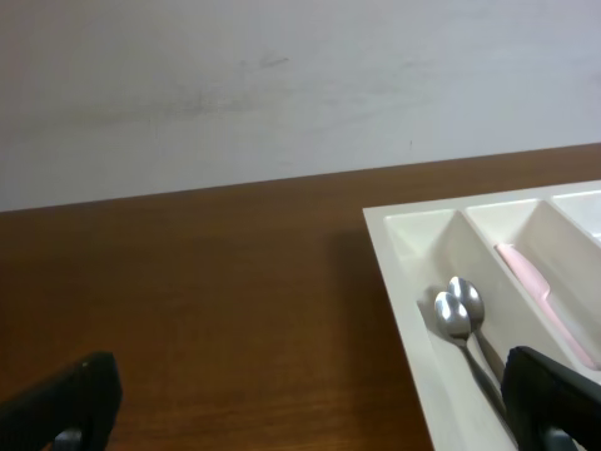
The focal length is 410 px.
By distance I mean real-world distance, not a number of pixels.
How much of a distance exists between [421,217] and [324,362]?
0.169 m

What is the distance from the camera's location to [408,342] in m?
0.255

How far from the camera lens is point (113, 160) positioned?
611mm

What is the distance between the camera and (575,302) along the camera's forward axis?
318mm

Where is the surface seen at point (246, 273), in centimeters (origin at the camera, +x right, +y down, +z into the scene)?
(-5.6, 5.0, 42.6)

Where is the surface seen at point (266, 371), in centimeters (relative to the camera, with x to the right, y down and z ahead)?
(-2.6, 11.2, 31.2)

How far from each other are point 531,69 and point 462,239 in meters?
0.333

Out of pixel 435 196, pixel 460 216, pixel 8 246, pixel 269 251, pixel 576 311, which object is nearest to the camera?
pixel 576 311

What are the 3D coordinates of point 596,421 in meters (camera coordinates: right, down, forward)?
(0.048, 0.032, 0.064)

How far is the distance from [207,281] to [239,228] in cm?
10.3

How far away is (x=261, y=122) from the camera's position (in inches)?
23.02

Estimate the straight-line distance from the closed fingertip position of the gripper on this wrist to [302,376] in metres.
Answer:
0.222

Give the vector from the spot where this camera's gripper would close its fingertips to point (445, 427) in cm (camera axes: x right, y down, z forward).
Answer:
(7.1, 6.9, 10.7)

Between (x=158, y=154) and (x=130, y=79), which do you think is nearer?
(x=130, y=79)

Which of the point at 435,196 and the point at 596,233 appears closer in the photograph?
the point at 596,233

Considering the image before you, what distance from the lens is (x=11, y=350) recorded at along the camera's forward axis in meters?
0.371

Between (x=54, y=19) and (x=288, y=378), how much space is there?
536 mm

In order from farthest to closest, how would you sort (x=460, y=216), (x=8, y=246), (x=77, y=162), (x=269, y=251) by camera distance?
(x=77, y=162) > (x=8, y=246) > (x=269, y=251) > (x=460, y=216)

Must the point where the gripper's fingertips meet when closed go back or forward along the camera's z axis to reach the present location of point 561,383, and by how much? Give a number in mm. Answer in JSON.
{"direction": "back", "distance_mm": 23}

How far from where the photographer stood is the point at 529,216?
386 millimetres

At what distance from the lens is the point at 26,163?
61.5 cm

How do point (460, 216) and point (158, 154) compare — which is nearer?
point (460, 216)

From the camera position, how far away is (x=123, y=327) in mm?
379

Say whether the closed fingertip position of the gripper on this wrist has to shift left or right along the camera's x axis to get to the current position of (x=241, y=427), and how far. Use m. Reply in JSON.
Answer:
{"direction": "left", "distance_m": 0.042}

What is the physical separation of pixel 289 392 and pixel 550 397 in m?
0.240

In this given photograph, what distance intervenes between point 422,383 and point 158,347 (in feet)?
0.746

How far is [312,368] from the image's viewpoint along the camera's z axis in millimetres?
307
